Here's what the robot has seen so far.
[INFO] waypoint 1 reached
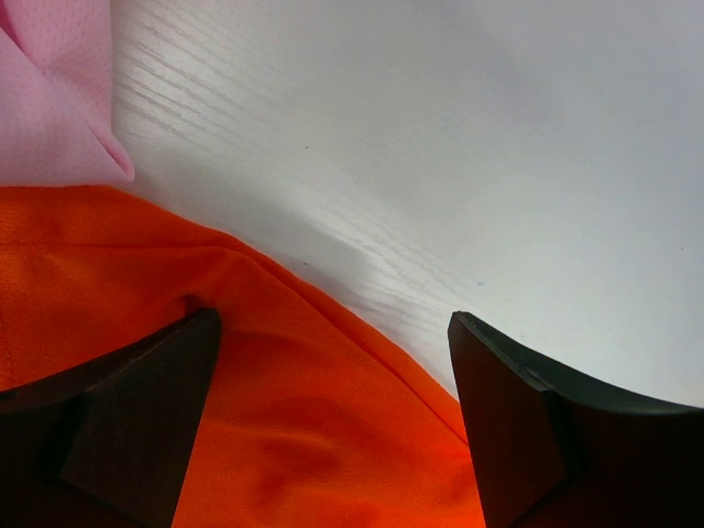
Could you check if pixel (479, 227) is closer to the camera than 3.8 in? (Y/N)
N.

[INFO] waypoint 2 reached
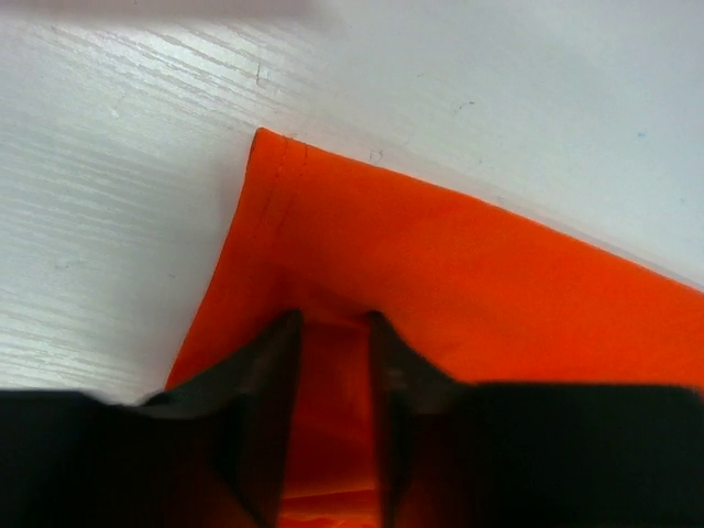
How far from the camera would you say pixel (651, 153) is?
7.3 in.

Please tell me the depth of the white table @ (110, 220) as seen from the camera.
4.9 in.

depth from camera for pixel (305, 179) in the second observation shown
5.4 in.

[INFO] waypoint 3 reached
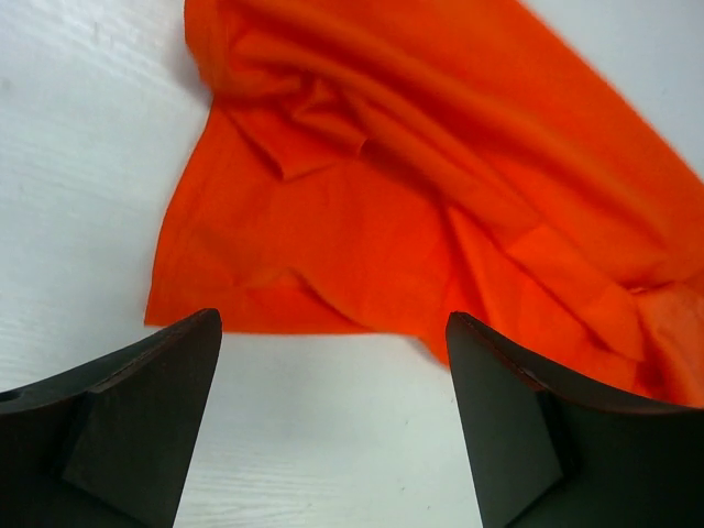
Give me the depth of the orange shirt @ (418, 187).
10.2 in.

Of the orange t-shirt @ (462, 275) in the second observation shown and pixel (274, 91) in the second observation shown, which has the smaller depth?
Pixel (274, 91) in the second observation shown.

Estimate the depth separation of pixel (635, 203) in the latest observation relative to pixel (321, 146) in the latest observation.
3.7 in.

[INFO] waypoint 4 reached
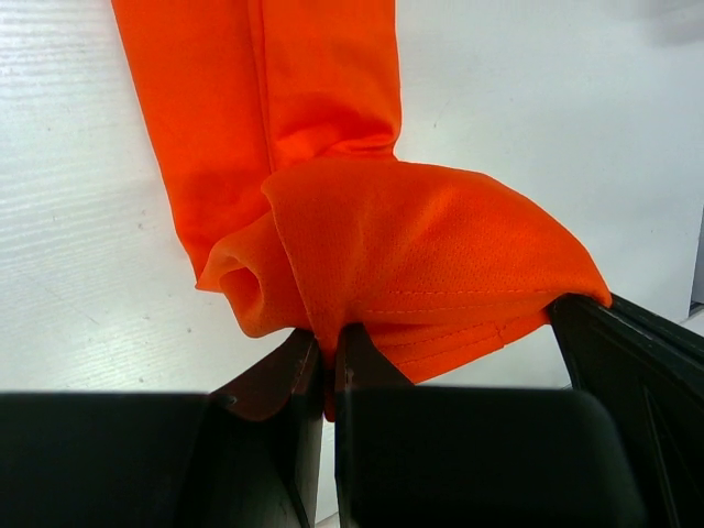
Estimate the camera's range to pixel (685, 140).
17.8 in.

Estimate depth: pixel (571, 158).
14.9 in.

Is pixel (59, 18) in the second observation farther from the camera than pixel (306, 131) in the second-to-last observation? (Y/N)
N.

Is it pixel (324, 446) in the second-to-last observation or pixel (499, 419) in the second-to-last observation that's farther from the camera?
Pixel (324, 446) in the second-to-last observation.

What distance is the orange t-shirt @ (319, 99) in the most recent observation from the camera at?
9.4 in.

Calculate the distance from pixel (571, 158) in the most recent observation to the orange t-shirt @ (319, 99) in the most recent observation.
10.0 in.

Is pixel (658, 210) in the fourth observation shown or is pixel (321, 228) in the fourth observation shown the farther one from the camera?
Pixel (658, 210) in the fourth observation shown.

